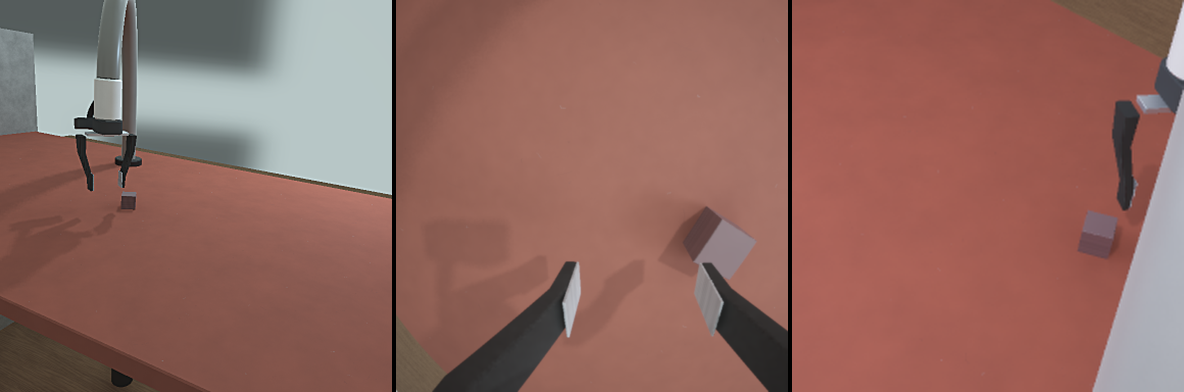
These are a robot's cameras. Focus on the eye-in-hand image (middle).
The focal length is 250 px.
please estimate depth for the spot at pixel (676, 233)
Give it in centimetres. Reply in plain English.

From the viewpoint of this photo, the spot at pixel (676, 233) is 17.1 centimetres away.

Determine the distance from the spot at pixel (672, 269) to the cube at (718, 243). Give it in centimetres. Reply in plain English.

distance from the spot at pixel (672, 269) to the cube at (718, 243) is roughly 5.1 centimetres

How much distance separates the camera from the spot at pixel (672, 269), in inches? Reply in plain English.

The spot at pixel (672, 269) is at a depth of 7.0 inches.

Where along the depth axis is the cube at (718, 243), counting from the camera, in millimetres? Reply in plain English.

From the lens, the cube at (718, 243) is about 136 millimetres away.

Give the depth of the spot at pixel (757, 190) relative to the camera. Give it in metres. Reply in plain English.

Along the camera's viewing axis, the spot at pixel (757, 190) is 0.156 metres out.

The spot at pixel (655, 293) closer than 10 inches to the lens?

Yes.

